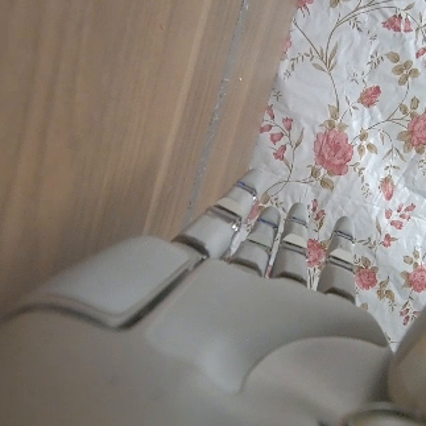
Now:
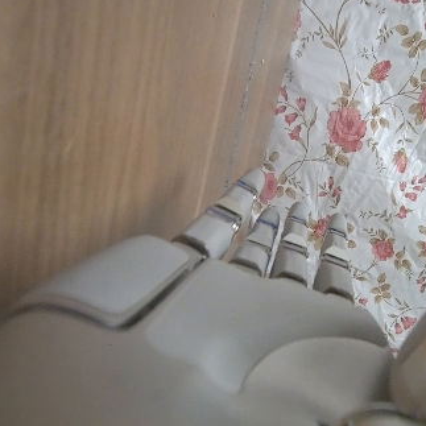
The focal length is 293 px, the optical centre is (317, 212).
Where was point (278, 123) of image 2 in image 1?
[263, 141]
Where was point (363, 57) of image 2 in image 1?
[353, 81]
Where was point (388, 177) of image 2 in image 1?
[373, 203]
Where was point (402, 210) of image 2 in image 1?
[387, 238]
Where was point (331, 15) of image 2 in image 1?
[322, 37]
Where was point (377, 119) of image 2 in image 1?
[365, 144]
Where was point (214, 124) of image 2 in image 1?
[167, 144]
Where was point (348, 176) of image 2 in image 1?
[333, 199]
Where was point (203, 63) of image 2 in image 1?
[147, 79]
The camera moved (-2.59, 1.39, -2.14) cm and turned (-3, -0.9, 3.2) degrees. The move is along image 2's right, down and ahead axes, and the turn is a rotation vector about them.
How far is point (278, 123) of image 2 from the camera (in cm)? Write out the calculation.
In image 1: (263, 141)
Lens distortion: small, but non-square pixels can throw off triangulation
Depth ≈ 56.6 cm
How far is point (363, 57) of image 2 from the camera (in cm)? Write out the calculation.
In image 1: (353, 81)
Lens distortion: small, but non-square pixels can throw off triangulation
Depth ≈ 55.9 cm
